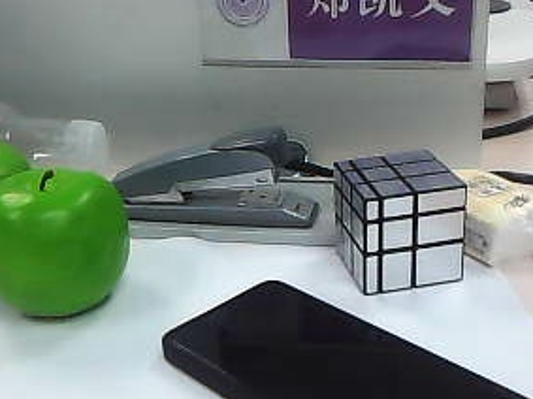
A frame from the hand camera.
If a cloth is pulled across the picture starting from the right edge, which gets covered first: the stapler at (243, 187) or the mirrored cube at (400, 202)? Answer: The mirrored cube.
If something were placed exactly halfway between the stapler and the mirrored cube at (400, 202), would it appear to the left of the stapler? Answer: No.
